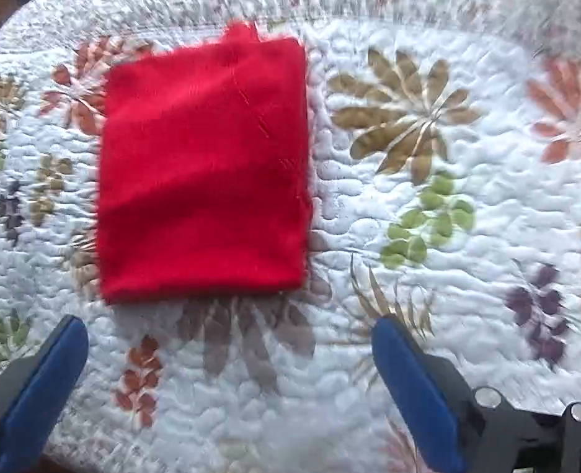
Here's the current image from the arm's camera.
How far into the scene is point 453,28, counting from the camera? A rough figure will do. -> 35 centimetres
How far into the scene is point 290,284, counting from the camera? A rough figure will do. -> 34 centimetres
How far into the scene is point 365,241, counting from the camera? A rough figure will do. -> 35 centimetres
